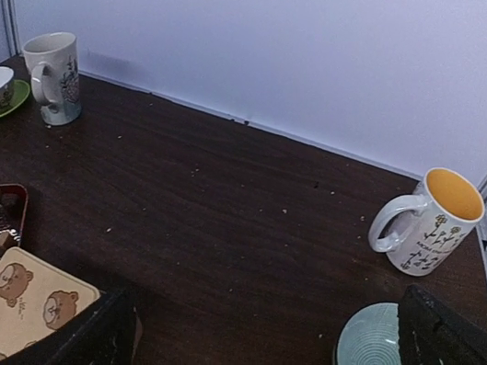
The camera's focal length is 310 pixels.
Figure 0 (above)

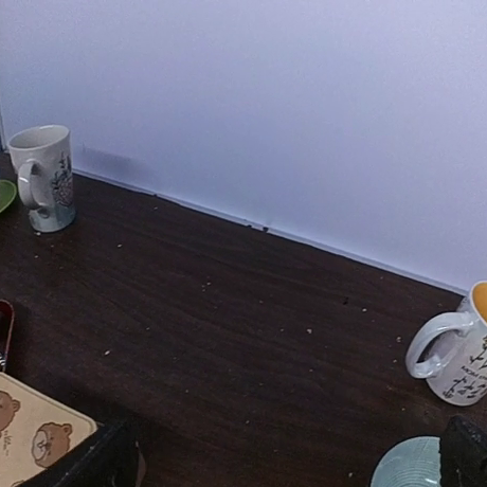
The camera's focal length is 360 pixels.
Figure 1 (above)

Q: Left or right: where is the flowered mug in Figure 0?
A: right
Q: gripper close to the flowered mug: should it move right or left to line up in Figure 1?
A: right
